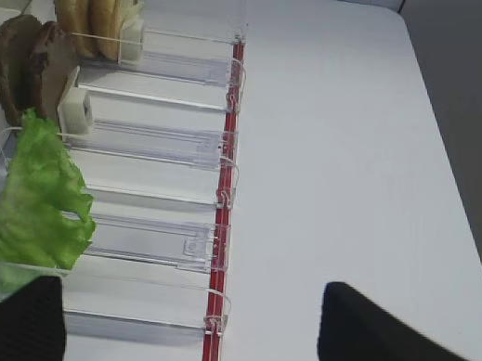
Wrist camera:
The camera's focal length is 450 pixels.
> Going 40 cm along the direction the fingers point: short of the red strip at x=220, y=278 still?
No.
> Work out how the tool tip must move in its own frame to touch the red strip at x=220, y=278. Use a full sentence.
In the gripper's frame, the offset from the fingertips to the red strip at x=220, y=278 is 1.7 cm right, 9.7 cm down and 17.7 cm forward.
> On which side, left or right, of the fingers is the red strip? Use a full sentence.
To grasp the red strip, the jaws have to slide right.
